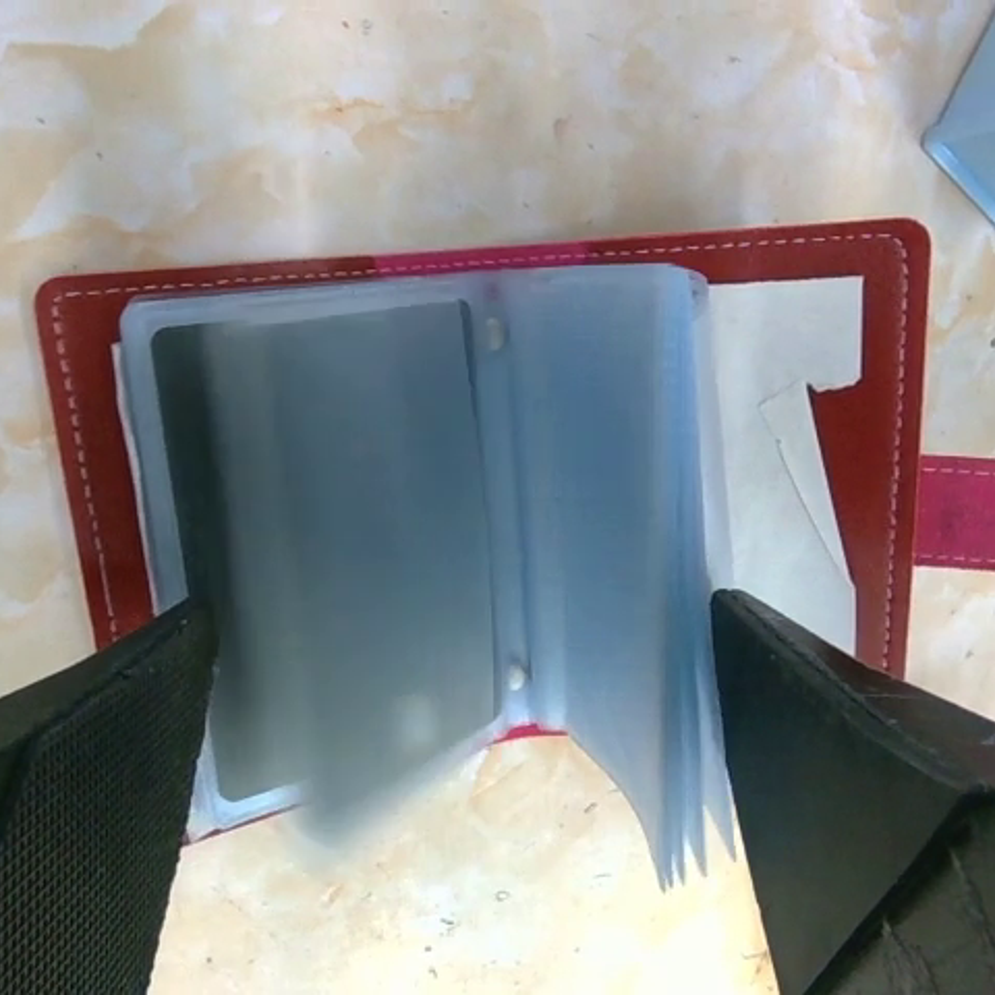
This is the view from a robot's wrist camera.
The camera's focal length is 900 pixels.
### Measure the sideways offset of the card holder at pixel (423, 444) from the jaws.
left 0.8 centimeters

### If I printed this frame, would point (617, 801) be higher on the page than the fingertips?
no

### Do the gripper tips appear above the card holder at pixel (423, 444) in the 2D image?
no

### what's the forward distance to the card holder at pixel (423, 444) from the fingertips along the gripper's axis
~3.0 centimeters

